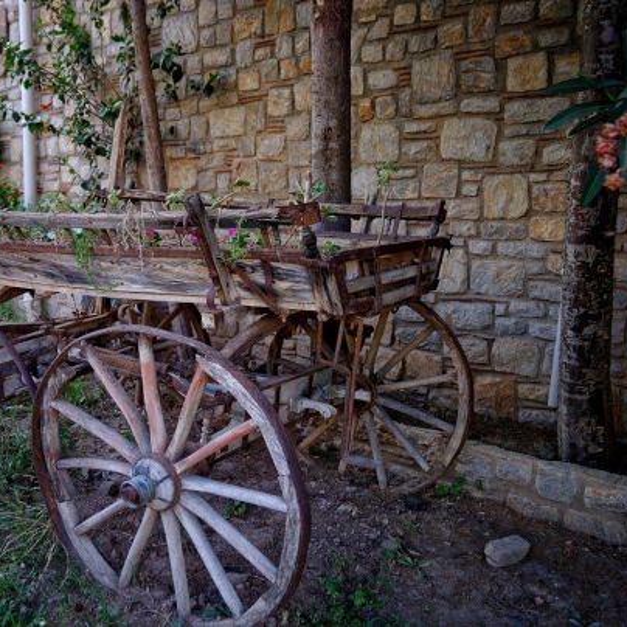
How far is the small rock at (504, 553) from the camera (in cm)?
274.8
